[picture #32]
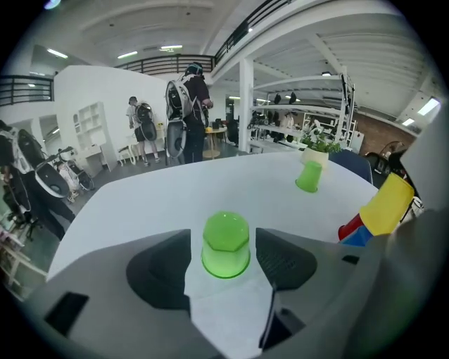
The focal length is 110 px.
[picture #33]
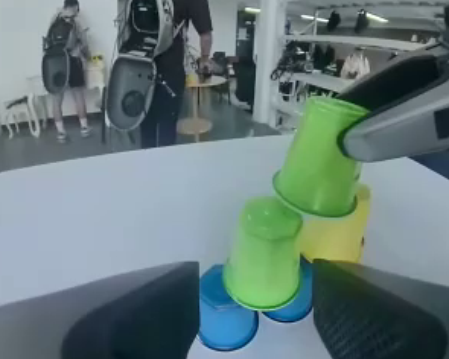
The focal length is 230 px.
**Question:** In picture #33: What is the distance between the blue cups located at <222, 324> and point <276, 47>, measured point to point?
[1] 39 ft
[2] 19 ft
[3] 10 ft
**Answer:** 3

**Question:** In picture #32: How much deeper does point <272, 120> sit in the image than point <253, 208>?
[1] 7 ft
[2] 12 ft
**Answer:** 1

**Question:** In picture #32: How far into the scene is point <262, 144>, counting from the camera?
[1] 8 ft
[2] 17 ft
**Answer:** 1

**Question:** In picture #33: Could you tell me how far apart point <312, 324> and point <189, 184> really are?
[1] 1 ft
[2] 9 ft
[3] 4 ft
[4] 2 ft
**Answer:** 1

